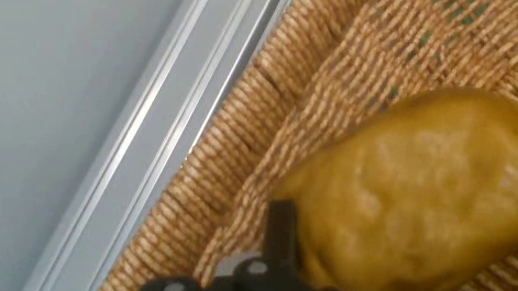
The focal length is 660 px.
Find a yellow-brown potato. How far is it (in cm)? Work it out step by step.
Pixel: (437, 189)
Opposite edges: (377, 117), (472, 275)
Apparent size = √((472 − 377)² + (275 − 117)²) = 184 px
Physical size ≈ 4.7 cm
Depth = focal length × physical size ÷ apparent size = 660 × 4.7 ÷ 184 = 16.9 cm
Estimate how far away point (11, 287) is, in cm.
40.4
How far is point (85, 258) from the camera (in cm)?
39.7
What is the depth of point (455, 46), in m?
0.240
